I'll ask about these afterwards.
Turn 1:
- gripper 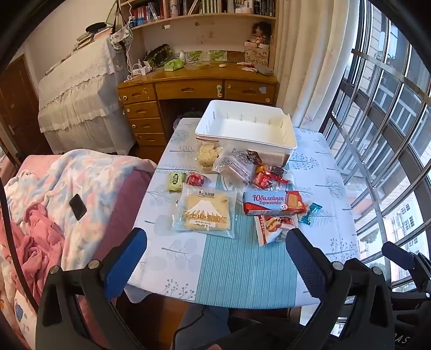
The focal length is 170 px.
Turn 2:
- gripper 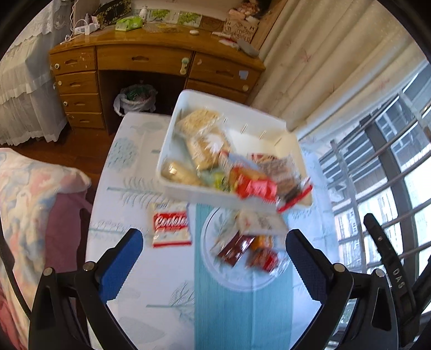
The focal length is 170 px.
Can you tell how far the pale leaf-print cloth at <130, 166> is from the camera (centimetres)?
32.8cm

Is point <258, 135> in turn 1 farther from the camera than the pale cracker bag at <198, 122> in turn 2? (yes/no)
yes

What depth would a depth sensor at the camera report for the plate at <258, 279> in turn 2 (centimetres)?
29.5cm

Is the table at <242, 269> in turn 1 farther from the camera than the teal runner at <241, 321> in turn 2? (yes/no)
yes

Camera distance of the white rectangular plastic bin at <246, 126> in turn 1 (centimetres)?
58.1cm

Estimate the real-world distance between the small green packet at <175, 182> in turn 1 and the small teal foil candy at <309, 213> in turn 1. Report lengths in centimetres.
36.8cm

